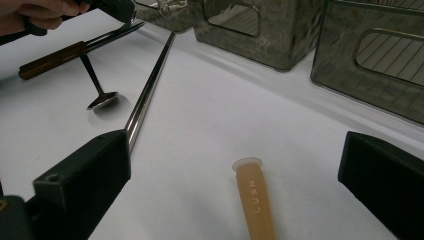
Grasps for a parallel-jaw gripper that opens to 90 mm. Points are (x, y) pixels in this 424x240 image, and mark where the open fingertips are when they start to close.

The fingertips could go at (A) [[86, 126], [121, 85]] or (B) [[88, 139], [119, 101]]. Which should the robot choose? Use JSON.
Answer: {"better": "A", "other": "finger_hits_object"}

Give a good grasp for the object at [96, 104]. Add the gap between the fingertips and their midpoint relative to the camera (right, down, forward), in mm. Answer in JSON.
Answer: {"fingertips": [[83, 100], [129, 106]], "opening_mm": 67, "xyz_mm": [-118, -18, 240]}

